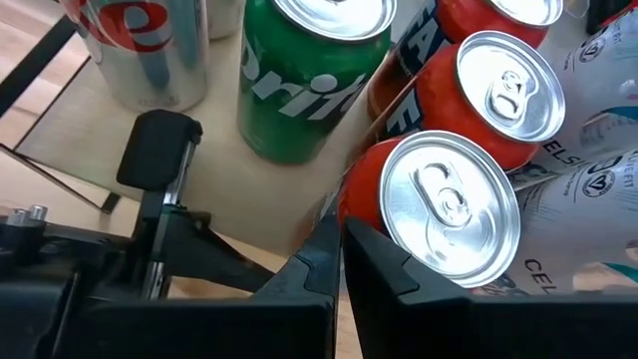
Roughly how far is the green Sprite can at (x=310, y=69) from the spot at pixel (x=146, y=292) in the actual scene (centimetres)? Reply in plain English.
The distance from the green Sprite can at (x=310, y=69) to the spot at pixel (x=146, y=292) is 12.8 centimetres.
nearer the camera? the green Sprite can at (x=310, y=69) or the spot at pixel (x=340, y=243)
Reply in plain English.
Of the green Sprite can at (x=310, y=69) and the spot at pixel (x=340, y=243), the camera is closer to the spot at pixel (x=340, y=243).
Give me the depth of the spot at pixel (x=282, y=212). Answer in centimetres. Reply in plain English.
In camera coordinates, the spot at pixel (x=282, y=212) has a depth of 21.6 centimetres.
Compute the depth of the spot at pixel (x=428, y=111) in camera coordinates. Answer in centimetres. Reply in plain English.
The distance between the lens and the spot at pixel (x=428, y=111) is 13.9 centimetres.
